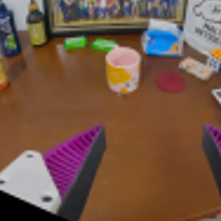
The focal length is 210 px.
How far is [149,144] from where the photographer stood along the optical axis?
47.6 cm

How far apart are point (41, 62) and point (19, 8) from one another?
12.52 inches

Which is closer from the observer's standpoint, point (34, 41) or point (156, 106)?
point (156, 106)

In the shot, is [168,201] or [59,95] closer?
[168,201]

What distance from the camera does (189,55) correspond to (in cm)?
69.0

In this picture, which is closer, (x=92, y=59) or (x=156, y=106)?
(x=156, y=106)

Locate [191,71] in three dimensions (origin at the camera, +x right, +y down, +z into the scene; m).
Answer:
(0.259, -0.119, 0.615)

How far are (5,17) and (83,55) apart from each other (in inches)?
12.49

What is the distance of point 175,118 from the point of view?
51.6 cm

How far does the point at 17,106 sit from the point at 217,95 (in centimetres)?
58.6

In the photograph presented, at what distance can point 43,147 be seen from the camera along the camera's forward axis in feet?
1.573

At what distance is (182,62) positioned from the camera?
0.643m

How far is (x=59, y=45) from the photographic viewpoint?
75.7 centimetres

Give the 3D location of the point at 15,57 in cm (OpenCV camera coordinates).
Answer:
(-37.5, -17.2, 71.3)

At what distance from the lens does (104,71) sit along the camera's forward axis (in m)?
0.649

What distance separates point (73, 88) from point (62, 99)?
0.181ft

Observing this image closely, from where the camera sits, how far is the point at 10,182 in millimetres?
86
